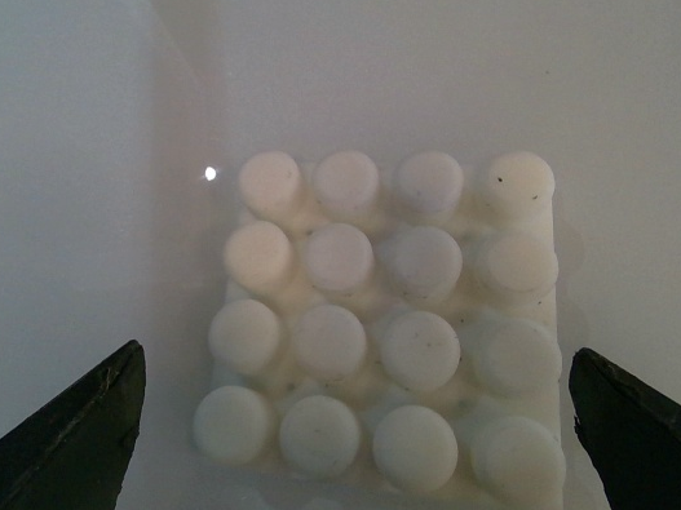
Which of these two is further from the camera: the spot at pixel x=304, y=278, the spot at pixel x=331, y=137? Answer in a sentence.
For the spot at pixel x=304, y=278 versus the spot at pixel x=331, y=137, the deeper object is the spot at pixel x=331, y=137.

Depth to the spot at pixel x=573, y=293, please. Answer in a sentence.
The camera's distance to the spot at pixel x=573, y=293 comes out to 20.1 centimetres.

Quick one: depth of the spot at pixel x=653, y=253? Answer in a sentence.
From where the picture was taken, the spot at pixel x=653, y=253 is about 20.2 centimetres away.

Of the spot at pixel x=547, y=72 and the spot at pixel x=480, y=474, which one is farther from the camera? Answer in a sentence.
Of the two, the spot at pixel x=480, y=474 and the spot at pixel x=547, y=72, the farther is the spot at pixel x=547, y=72.

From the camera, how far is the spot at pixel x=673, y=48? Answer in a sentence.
Along the camera's viewing axis, the spot at pixel x=673, y=48 is 23.1 centimetres out.

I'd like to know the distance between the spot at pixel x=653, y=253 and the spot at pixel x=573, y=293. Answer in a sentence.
The estimated distance from the spot at pixel x=573, y=293 to the spot at pixel x=653, y=253 is 3.4 centimetres.

